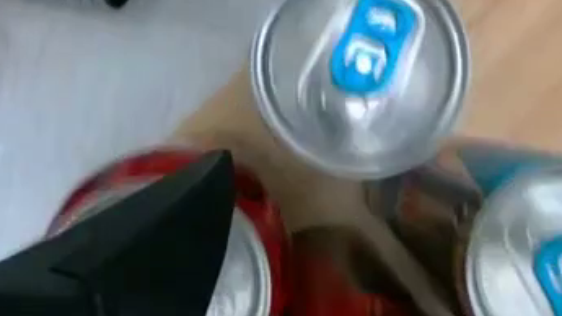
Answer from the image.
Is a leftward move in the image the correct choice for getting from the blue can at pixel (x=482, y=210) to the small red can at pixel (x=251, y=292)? yes
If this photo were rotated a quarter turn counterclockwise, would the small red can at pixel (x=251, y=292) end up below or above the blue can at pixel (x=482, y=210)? below
